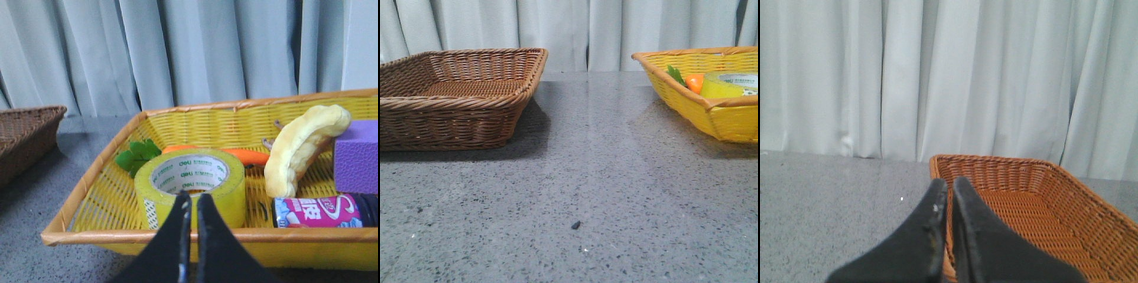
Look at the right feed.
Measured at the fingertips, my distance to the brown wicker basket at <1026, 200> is 42.6 cm.
